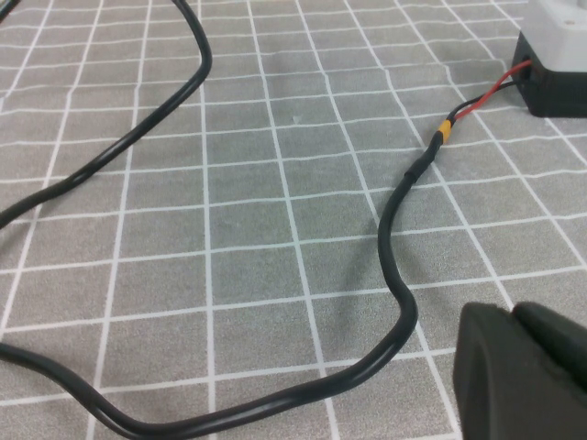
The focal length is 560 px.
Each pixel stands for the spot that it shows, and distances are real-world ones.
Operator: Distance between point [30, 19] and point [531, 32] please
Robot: 443 mm
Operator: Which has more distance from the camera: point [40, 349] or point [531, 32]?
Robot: point [531, 32]
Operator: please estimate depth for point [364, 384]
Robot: 235 mm
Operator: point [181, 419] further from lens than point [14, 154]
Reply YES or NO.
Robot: NO
